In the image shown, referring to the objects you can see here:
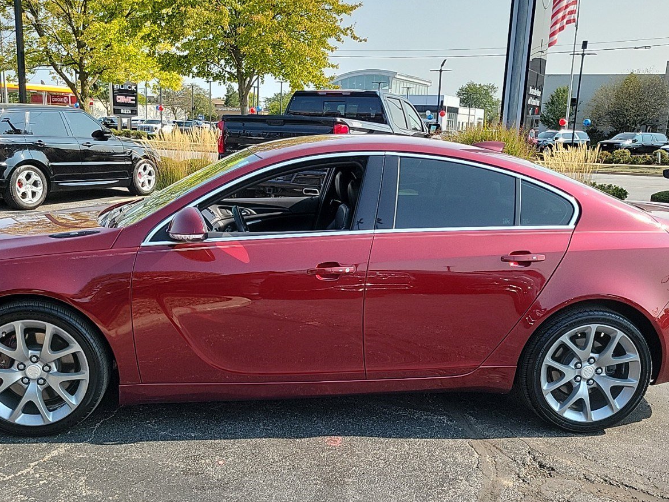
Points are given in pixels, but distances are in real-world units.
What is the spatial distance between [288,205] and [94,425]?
220 cm

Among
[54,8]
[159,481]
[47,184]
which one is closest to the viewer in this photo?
[159,481]

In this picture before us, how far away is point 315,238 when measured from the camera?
3621mm

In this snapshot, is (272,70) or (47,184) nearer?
(47,184)

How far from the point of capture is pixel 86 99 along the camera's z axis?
25097 mm

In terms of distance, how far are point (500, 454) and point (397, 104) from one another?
956cm

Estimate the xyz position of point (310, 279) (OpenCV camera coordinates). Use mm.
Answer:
(-125, 148, 3526)

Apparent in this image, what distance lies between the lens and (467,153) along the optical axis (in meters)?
3.94

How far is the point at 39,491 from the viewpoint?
303 centimetres

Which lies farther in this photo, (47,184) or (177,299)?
(47,184)

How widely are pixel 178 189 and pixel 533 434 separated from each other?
2468 mm

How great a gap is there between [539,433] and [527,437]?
0.10 m

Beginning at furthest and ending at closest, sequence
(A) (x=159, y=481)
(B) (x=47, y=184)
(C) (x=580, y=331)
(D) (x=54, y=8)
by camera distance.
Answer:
(D) (x=54, y=8)
(B) (x=47, y=184)
(C) (x=580, y=331)
(A) (x=159, y=481)

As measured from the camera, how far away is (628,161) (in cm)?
3547

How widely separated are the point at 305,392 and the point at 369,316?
0.57 m

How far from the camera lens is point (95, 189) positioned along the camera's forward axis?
1394 centimetres

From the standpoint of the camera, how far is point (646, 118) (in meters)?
54.0

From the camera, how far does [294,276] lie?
352cm

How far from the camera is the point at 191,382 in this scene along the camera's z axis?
3.58m

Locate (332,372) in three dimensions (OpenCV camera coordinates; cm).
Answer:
(-1, 65, 367)

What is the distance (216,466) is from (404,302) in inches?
50.0

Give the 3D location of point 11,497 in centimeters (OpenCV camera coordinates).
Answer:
(-144, 110, 298)

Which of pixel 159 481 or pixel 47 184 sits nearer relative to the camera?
pixel 159 481
